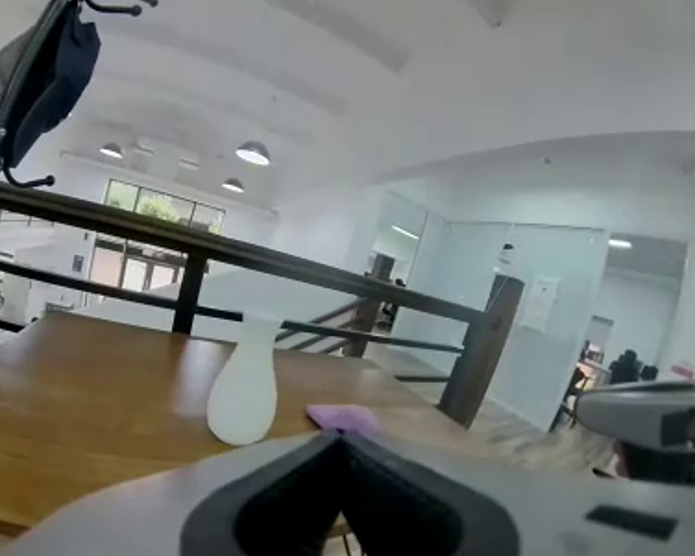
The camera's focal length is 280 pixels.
Operator: distance camera the spot at pixel x=438, y=486
(in feet)
Robot: 0.2
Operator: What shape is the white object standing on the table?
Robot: Teardrop-like, with a rounded bottom and narrower neck
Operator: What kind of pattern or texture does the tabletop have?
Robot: Brown wood grain
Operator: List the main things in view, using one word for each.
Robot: table, vase, cloth, railing, lamps, window, bag, hooks, gripper
Operator: Roughly how far is the point seen at x=244, y=390 from the cloth seen at x=344, y=420 in the actual scene, in feet?
Robot: 0.7
